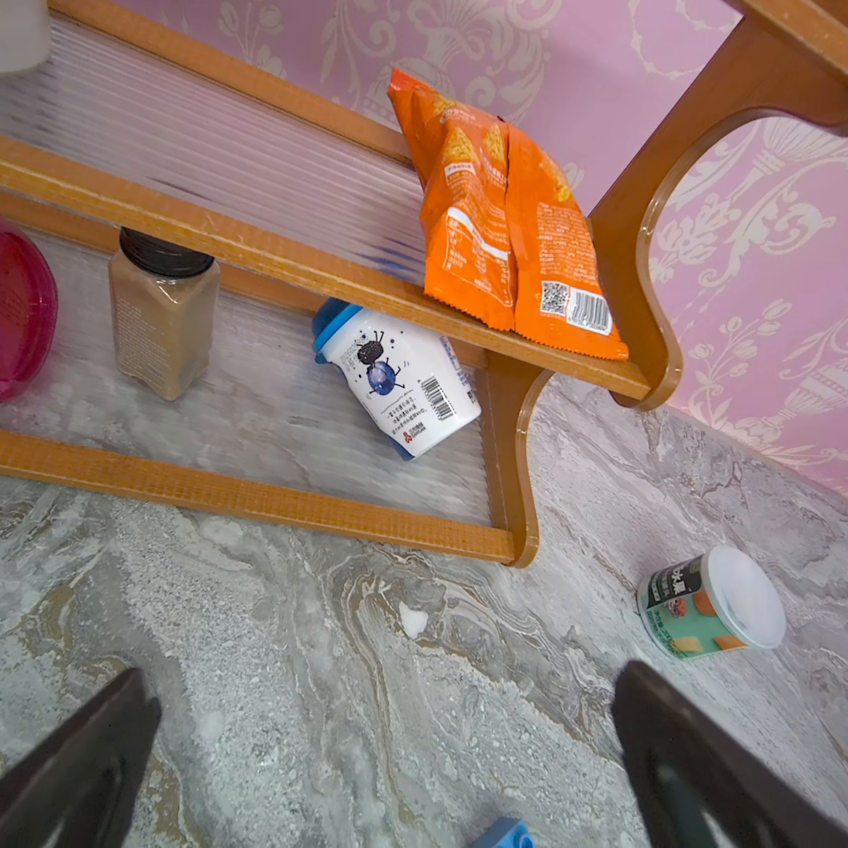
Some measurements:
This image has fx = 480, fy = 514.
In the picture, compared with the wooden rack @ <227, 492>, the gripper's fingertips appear lower.
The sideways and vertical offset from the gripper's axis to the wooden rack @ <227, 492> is 93 millimeters left and 74 millimeters down.
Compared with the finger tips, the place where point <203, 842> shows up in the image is lower.
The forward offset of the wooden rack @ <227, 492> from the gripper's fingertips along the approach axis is 167 millimeters.
